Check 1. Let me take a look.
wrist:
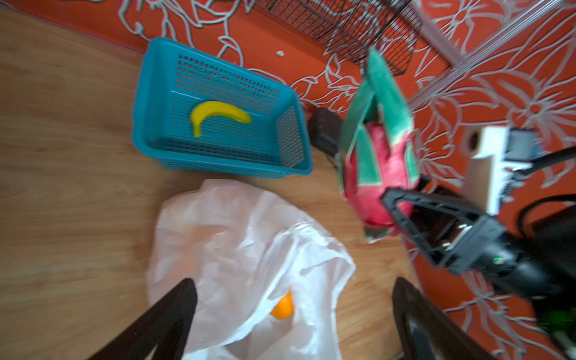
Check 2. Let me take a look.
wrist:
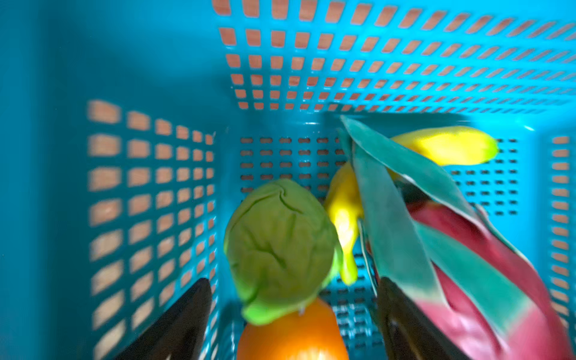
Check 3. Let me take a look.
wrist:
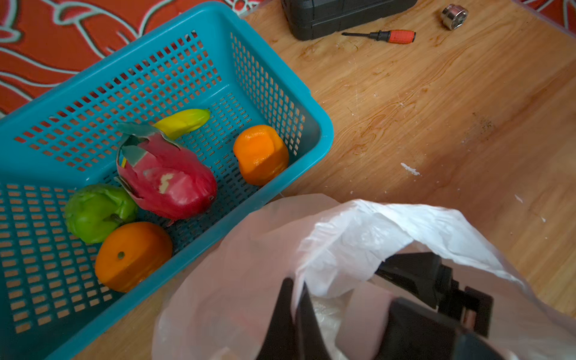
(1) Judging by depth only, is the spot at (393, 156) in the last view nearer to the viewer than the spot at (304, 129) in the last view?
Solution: no
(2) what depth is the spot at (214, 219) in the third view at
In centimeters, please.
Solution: approximately 28.7 centimeters
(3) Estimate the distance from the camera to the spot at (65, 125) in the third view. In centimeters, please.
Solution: approximately 26.8 centimeters
